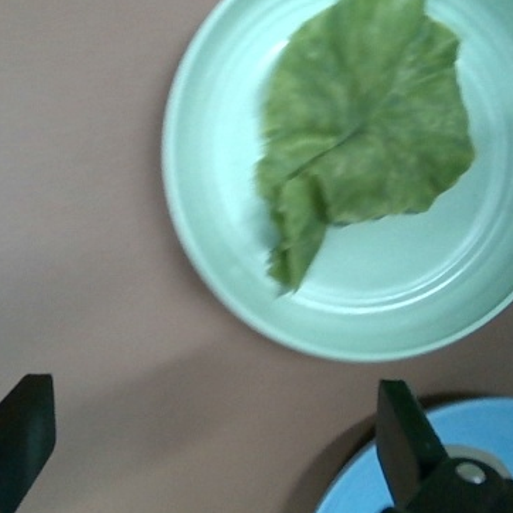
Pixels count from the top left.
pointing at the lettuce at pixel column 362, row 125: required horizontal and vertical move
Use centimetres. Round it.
right: 6 centimetres, then up: 9 centimetres
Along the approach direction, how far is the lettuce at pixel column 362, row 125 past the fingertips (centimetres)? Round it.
11 centimetres
